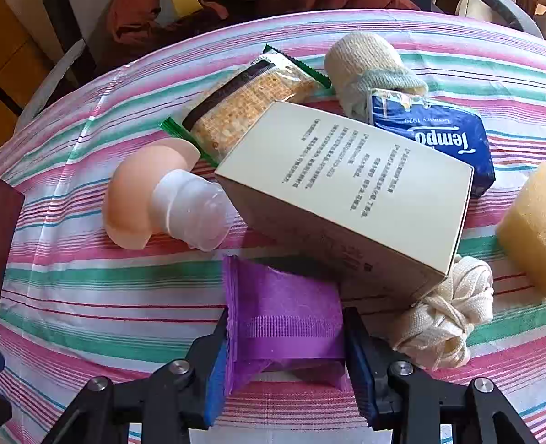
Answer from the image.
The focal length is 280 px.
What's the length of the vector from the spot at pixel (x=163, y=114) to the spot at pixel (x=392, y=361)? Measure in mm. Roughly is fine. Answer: roughly 245 millimetres
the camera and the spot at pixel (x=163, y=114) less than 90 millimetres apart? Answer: no
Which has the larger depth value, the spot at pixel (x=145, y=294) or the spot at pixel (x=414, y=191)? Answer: the spot at pixel (x=145, y=294)
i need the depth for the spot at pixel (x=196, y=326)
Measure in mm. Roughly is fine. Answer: roughly 137 millimetres
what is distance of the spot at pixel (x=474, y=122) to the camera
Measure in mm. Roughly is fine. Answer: roughly 127 millimetres
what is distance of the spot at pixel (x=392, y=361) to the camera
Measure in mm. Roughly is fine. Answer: roughly 76 millimetres
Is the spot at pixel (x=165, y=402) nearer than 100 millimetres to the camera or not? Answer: yes
